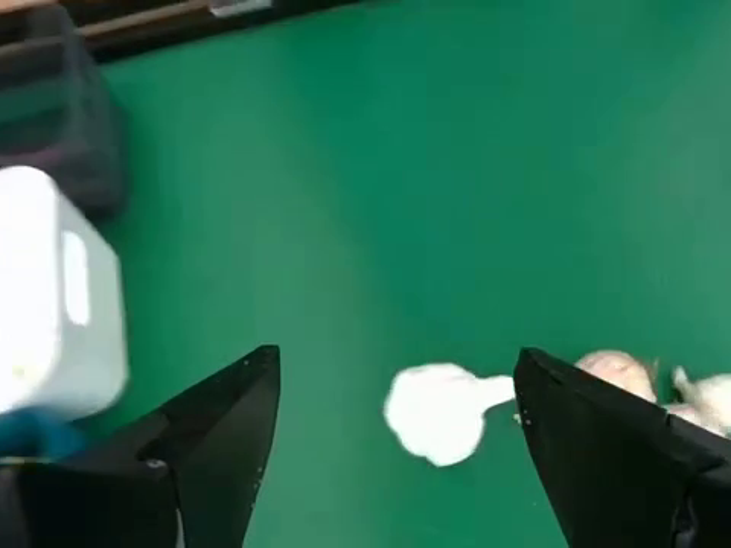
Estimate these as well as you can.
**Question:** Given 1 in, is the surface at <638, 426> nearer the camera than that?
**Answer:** No

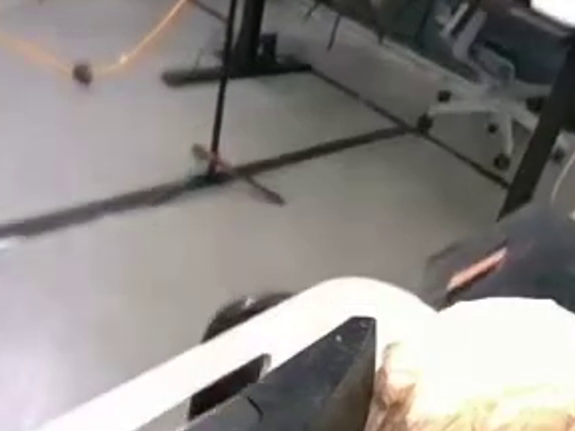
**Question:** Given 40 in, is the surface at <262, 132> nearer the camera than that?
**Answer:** No

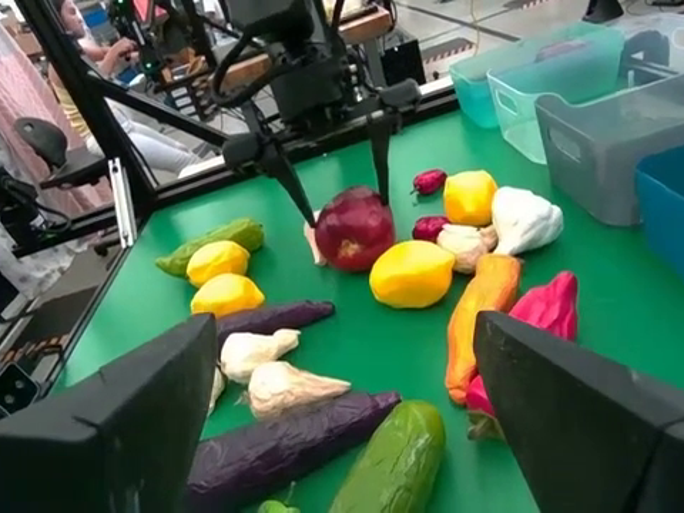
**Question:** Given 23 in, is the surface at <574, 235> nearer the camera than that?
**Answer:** Yes

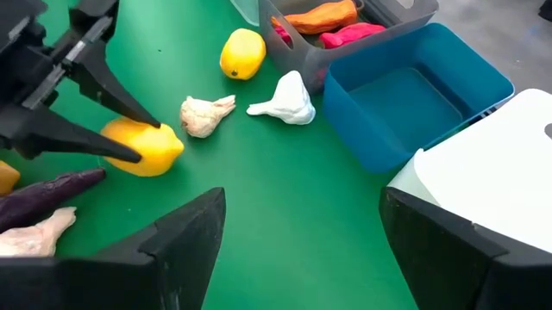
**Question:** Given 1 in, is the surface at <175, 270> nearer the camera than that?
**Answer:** No

